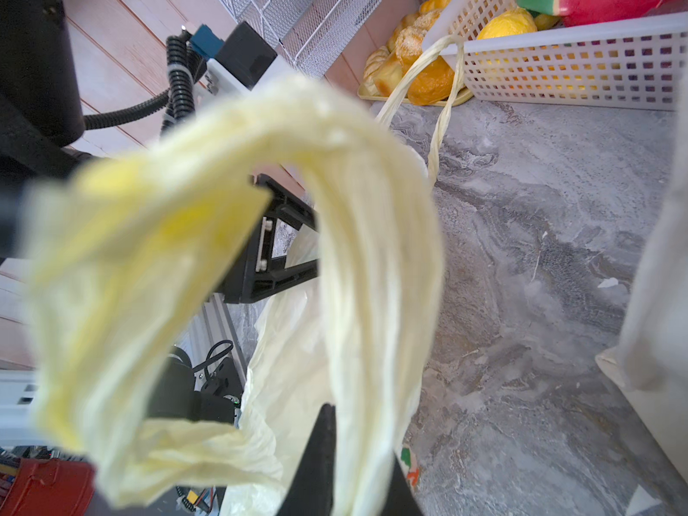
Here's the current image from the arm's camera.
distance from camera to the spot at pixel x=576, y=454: 193 millimeters
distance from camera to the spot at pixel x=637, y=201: 237 millimeters
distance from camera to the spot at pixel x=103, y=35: 412 millimeters
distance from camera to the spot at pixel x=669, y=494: 165 millimeters
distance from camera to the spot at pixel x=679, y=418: 175 millimeters
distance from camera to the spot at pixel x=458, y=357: 266 millimeters
